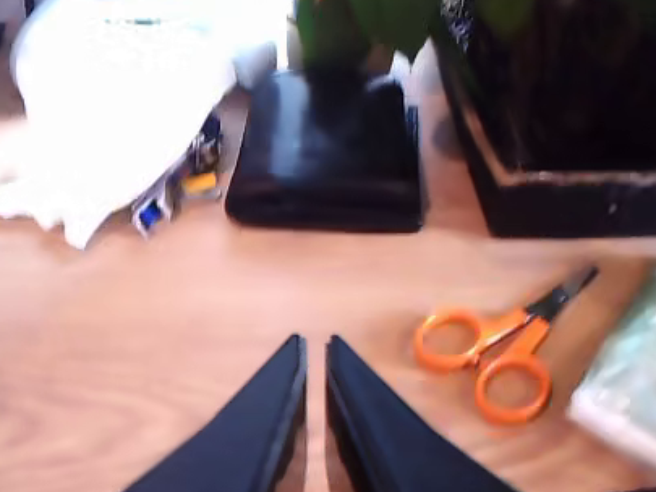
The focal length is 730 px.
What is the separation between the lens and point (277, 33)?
0.44m

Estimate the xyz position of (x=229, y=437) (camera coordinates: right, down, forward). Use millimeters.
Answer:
(-12, 24, 94)

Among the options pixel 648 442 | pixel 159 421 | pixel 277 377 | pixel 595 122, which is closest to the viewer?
pixel 277 377

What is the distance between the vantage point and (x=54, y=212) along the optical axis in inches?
13.62

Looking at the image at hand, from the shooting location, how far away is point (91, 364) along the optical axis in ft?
0.97

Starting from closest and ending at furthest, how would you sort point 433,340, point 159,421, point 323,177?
point 159,421, point 433,340, point 323,177

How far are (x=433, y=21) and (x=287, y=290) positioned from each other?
12.9 cm

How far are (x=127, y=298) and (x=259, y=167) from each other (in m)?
0.09

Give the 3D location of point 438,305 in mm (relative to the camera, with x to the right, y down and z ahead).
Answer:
(46, 25, 314)

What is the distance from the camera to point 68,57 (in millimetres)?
365

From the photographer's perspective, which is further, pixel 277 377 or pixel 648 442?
pixel 648 442

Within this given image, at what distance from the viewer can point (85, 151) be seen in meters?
0.35

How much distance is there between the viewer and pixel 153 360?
295mm

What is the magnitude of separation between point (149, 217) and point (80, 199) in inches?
1.30

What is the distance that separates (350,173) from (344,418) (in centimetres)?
24.4

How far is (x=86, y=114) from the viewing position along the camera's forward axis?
13.82 inches

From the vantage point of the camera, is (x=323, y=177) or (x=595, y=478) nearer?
(x=595, y=478)

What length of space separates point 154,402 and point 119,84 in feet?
0.52

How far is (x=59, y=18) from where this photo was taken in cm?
38.9

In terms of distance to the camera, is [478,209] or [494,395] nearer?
[494,395]

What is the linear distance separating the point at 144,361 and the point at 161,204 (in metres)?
0.08

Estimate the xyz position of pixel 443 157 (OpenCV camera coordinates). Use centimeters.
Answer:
(6.0, -4.7, 38.7)

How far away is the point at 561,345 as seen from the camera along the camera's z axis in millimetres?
298
